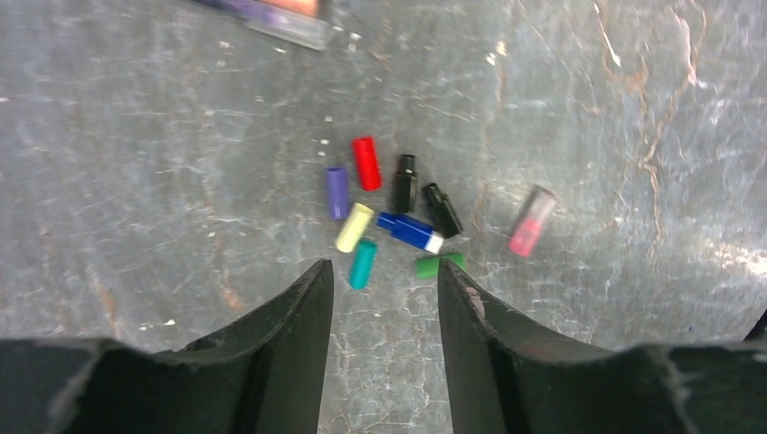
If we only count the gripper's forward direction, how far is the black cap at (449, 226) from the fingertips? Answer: 63mm
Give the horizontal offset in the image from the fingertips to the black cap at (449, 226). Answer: right 37mm
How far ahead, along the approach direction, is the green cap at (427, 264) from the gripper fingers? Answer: 52mm
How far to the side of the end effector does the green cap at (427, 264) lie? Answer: right 26mm
